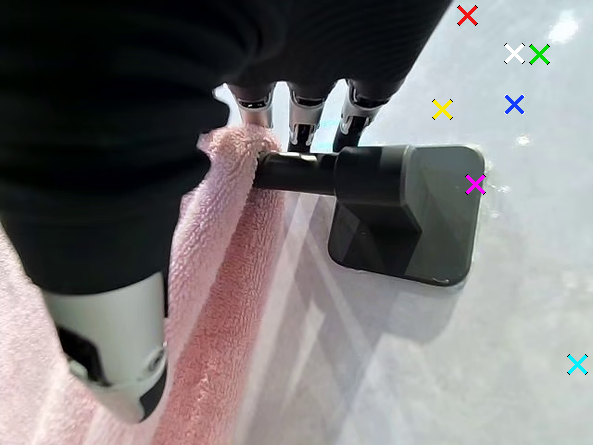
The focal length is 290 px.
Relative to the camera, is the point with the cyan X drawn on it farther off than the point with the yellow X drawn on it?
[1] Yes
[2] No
[2]
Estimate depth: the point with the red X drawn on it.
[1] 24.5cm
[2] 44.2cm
[1]
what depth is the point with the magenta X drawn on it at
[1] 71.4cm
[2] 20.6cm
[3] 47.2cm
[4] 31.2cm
[2]
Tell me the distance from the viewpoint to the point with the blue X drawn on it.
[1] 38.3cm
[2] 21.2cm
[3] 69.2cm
[2]
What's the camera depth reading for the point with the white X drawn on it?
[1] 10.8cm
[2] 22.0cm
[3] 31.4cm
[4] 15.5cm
[2]
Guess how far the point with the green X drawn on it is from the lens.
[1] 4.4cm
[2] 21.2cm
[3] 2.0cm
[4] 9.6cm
[2]
